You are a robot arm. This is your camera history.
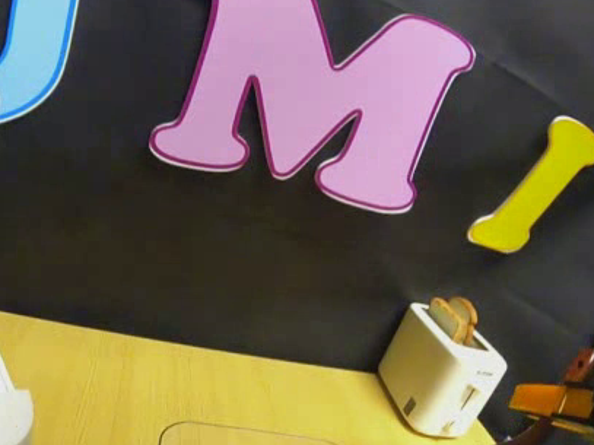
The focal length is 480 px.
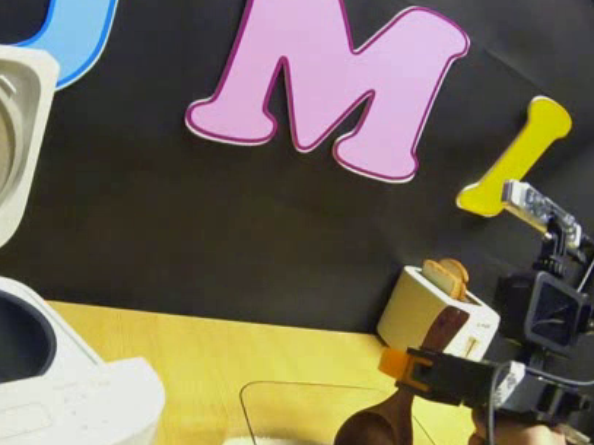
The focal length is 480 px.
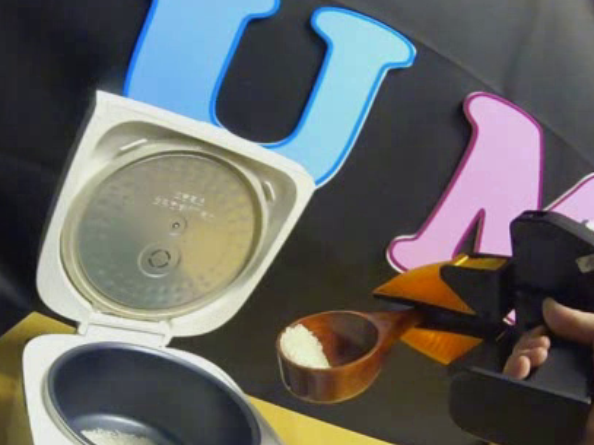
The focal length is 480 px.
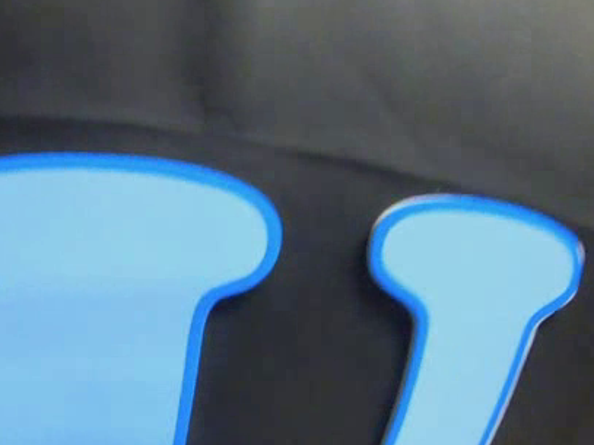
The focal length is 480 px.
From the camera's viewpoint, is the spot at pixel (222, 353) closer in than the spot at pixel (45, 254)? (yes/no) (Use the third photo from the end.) No
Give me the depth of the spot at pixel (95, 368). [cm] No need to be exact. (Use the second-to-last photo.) Around 40 cm
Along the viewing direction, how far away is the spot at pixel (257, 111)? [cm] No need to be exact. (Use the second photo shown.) Around 57 cm
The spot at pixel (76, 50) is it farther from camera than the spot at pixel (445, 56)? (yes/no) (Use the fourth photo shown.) No
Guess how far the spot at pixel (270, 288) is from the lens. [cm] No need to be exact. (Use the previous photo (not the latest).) Around 63 cm
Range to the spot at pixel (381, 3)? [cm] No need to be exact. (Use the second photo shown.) Around 55 cm
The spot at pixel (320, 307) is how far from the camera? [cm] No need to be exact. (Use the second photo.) Around 80 cm
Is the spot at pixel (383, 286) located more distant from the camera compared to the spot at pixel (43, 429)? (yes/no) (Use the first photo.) Yes
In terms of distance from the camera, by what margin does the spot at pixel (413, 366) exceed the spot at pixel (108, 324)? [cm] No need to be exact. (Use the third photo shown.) Around 28 cm
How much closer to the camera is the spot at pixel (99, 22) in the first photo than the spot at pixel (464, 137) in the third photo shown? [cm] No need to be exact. 15 cm
